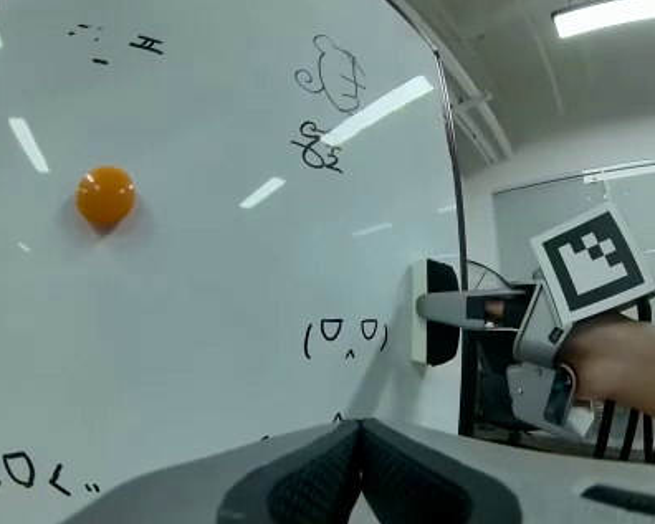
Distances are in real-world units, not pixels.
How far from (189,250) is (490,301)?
21.4 cm

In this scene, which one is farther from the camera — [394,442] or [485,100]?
[485,100]

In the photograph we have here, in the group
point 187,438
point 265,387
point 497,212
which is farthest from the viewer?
point 497,212

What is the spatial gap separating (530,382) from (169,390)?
239 millimetres

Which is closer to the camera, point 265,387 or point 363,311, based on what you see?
point 265,387

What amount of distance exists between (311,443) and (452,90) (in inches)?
89.86

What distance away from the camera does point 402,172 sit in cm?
28.1

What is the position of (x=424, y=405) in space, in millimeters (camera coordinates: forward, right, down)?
(252, 114, 171)

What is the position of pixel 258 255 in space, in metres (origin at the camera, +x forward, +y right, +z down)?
(0.160, -0.044, -0.005)

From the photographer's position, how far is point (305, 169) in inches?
7.59

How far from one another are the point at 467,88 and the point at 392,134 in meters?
1.93

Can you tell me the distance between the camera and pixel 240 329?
0.14 metres

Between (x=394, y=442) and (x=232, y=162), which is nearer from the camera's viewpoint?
(x=394, y=442)

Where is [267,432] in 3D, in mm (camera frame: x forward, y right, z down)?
(140, -42, 111)

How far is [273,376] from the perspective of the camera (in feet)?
0.50

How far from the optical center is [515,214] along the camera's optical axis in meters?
2.13

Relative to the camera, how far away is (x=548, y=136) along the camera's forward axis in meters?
1.90

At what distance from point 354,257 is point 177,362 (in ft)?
0.50

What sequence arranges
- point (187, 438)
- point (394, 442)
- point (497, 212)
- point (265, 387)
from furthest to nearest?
point (497, 212), point (265, 387), point (187, 438), point (394, 442)

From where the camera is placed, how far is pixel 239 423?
13.1cm

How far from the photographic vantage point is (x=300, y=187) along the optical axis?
187mm

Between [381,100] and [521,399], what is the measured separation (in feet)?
1.11

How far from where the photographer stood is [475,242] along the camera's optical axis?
93.59 inches
